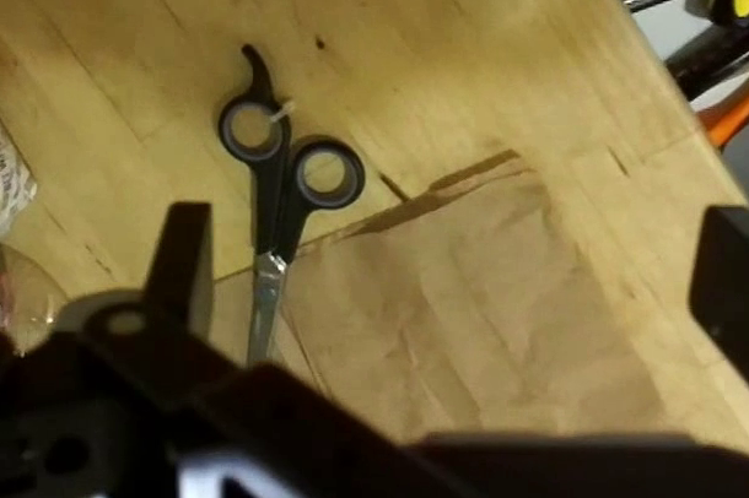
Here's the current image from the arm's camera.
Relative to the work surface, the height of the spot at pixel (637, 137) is 0 millimetres.
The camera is 324 millimetres above the work surface.
